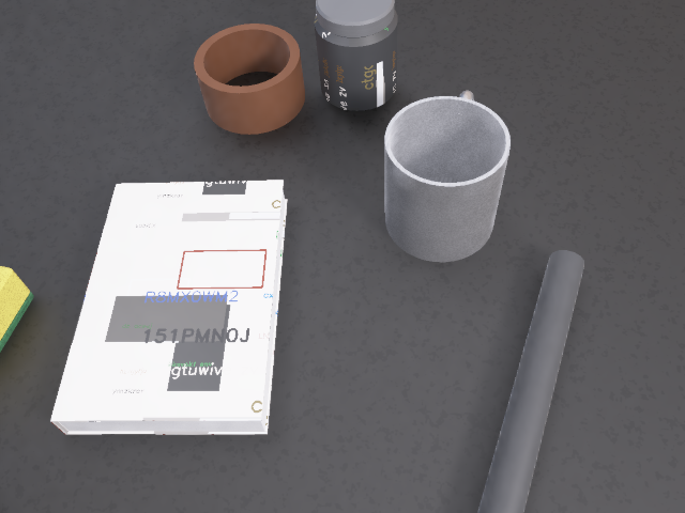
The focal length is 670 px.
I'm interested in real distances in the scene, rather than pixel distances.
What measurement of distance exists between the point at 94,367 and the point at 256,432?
117mm

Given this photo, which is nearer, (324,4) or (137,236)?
(137,236)

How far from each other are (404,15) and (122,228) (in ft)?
1.196

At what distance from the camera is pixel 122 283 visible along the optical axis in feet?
1.585

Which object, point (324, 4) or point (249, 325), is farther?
point (324, 4)

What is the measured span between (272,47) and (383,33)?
0.122 metres

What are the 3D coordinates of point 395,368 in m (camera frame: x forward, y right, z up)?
(0.461, 0.037, -0.077)

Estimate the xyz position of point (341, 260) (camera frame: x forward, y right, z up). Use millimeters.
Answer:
(515, 0, -3)

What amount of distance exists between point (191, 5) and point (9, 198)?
0.287 meters

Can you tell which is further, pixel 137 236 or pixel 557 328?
pixel 137 236

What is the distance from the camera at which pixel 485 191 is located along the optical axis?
0.452 meters

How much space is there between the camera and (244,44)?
61.8 centimetres

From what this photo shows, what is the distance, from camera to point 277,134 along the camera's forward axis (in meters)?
0.596

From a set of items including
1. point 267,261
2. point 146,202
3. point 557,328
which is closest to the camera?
point 557,328

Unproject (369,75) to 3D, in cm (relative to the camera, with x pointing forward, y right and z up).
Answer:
(56.7, 2.3, 15.4)

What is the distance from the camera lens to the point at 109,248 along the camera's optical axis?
50.2 cm

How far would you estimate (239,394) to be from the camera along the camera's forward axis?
1.408 feet

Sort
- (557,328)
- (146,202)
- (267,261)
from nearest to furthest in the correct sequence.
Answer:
(557,328) < (267,261) < (146,202)

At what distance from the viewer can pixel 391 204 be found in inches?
19.34

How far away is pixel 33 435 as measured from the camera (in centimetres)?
44.8

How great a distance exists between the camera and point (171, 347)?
451 mm

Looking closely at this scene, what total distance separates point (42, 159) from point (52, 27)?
0.194 metres

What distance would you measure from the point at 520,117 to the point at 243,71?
0.263m
